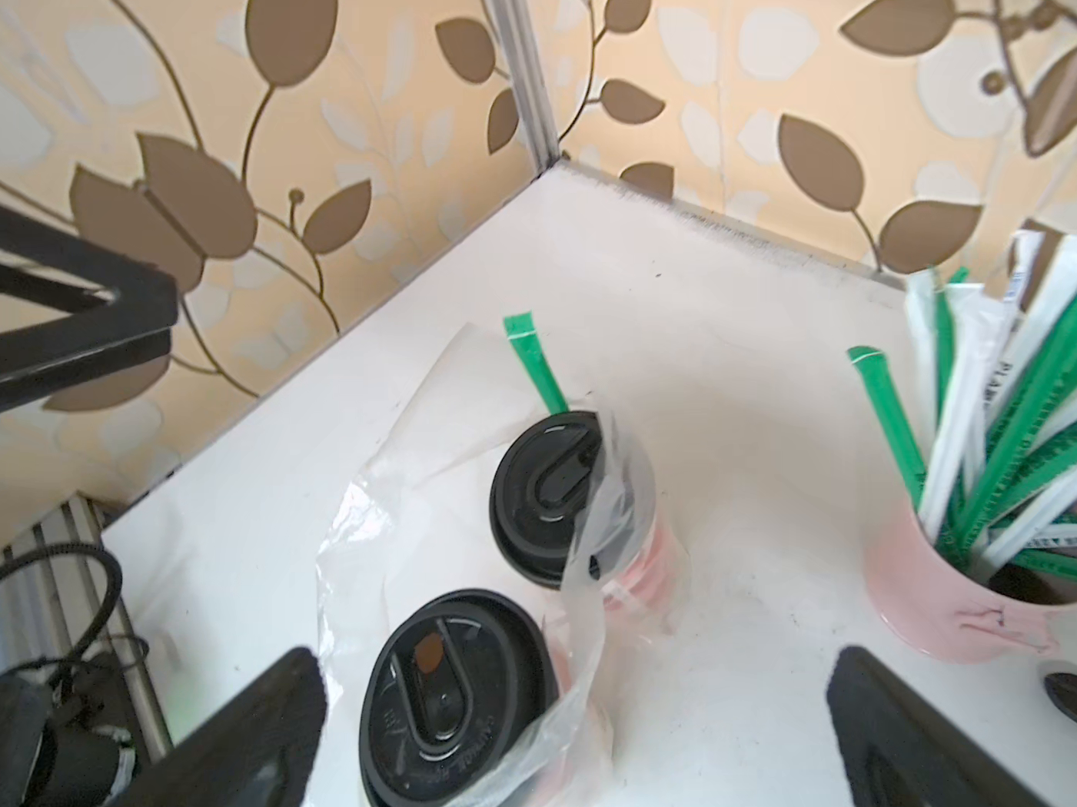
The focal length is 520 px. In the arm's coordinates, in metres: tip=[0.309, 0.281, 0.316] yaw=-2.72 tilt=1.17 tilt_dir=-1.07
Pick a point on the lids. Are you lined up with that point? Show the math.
Lids: at (453, 704)
Going straight down, the gripper lands at: (670, 803)
Error right in the image ~ -0.076 m
Error up in the image ~ 0.021 m
Image right, in the arm's axes = (cos(yaw), sin(yaw)) = (cos(-2.72), sin(-2.72)) = (-0.912, -0.409)
Image up, in the arm's axes = (-sin(yaw), cos(yaw)) = (0.409, -0.912)
Move = error right * image right + error up * image up = -0.076 * (-0.912, -0.409) + 0.021 * (0.409, -0.912) = (0.078, 0.012) m
New position = tip + move = (0.309, 0.281) + (0.078, 0.012) = (0.387, 0.293) m
Distance to move = sqrt(0.078**2 + 0.012**2) = 0.079 m
Lined up (within 0.02 m)? 0.079 >= 0.02, so no
